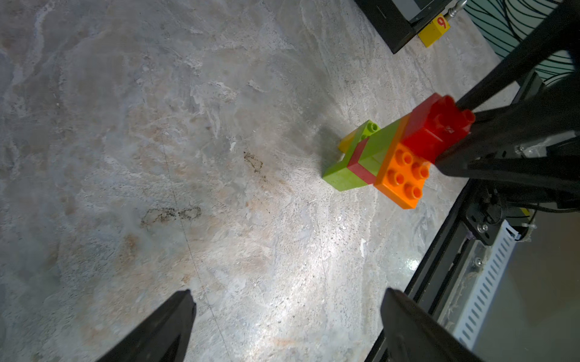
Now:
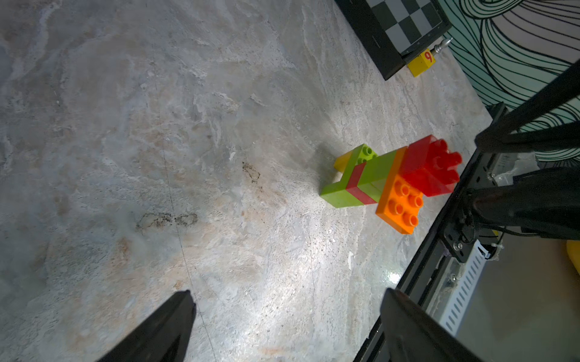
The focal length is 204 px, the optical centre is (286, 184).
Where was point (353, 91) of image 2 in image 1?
[358, 68]
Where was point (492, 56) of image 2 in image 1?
[518, 16]
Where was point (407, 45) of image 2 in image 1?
[417, 12]
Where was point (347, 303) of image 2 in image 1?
[361, 292]
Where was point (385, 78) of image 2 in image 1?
[393, 51]
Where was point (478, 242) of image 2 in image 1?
[505, 222]
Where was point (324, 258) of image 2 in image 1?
[335, 247]
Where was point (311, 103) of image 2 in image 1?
[313, 85]
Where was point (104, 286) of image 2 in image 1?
[114, 282]
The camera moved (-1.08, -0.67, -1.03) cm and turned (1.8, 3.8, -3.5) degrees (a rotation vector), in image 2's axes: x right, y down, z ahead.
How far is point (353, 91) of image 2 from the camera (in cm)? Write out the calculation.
In image 1: (358, 68)
Lens distortion: small, but non-square pixels can throw off triangulation
Depth by eye ≈ 33.2 cm
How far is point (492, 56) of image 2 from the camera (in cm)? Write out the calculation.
In image 1: (518, 16)
Lens distortion: small, but non-square pixels can throw off triangulation
Depth by eye ≈ 46.3 cm
